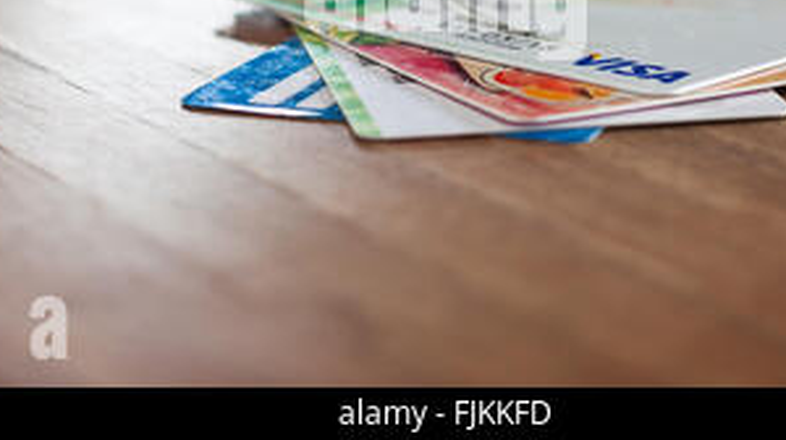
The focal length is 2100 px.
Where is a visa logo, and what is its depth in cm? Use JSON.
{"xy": [630, 69], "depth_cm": 29.6}
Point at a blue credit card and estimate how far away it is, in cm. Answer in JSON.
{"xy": [305, 92], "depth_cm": 29.2}
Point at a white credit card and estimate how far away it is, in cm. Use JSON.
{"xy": [614, 22], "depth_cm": 31.7}
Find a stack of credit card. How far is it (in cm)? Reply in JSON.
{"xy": [530, 64], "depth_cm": 29.7}
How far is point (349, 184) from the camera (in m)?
0.266
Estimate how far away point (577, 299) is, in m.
0.242
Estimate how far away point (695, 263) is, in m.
0.250
